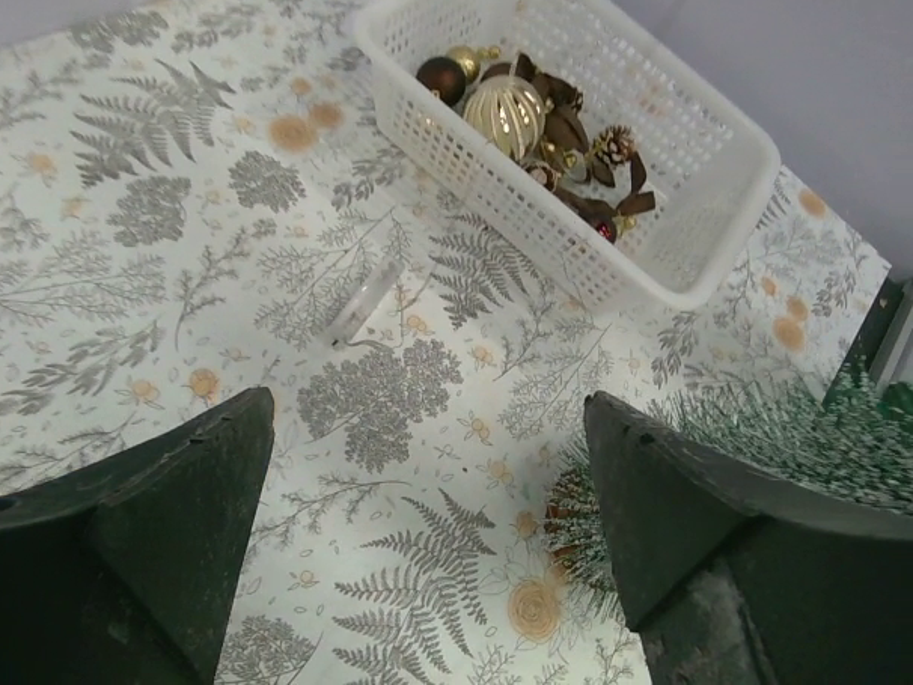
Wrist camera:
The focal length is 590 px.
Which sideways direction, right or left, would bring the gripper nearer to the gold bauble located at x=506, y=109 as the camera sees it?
right
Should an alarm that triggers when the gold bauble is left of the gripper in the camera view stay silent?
yes
